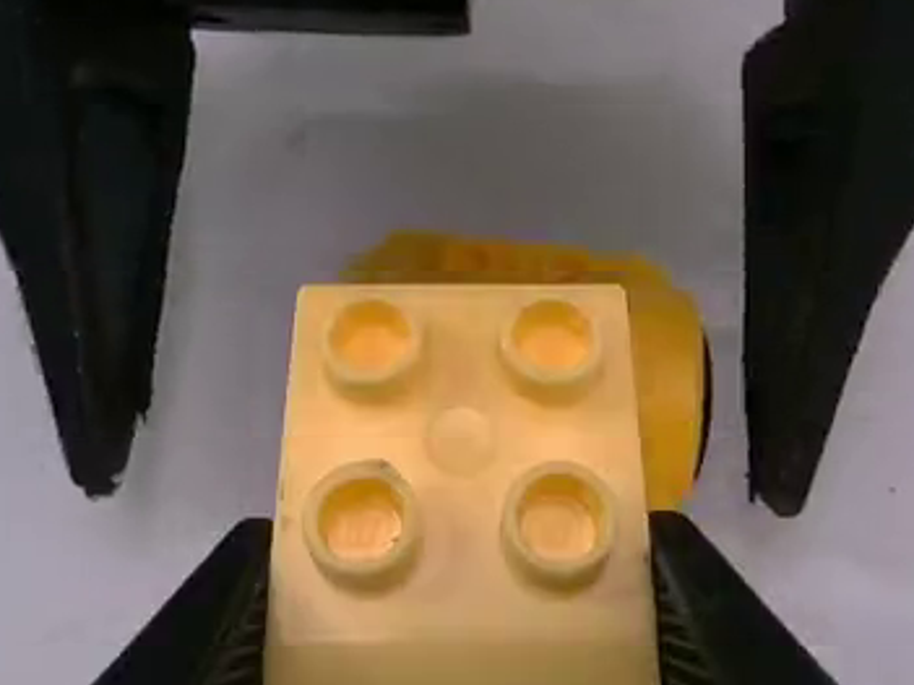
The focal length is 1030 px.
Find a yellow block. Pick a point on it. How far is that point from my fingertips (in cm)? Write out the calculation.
Where the fingertips would meet: pixel (474, 574), depth: about 9.5 cm
Yellow block: pixel (459, 610), depth: about 8.1 cm
Forward = object depth - fingertip depth = 8.1 - 9.5 = -1.4 cm
Right of the fingertips: about -0.1 cm
Down from the fingertips: about -0.2 cm
Total distance = sqrt(forward^2 + right^2 + down^2) = sqrt((-1.4)^2 + (-0.1)^2 + (-0.2)^2) = 1.4 cm
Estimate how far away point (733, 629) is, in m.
0.069
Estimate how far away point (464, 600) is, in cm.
8.1
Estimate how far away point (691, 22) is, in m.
0.228
